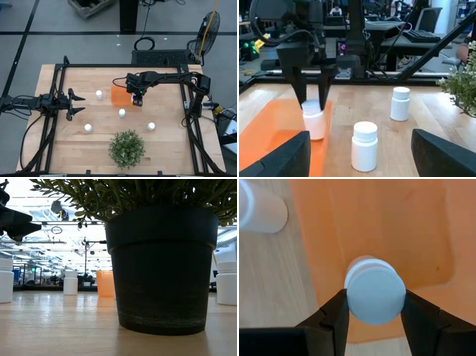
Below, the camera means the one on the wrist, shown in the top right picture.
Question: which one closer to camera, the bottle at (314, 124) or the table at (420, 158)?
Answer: The table, by the look of it.

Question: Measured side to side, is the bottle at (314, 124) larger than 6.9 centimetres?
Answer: no

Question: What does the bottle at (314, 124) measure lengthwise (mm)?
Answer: Maybe 73 millimetres.

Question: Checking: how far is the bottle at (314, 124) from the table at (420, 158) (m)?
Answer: Close to 0.315 metres.

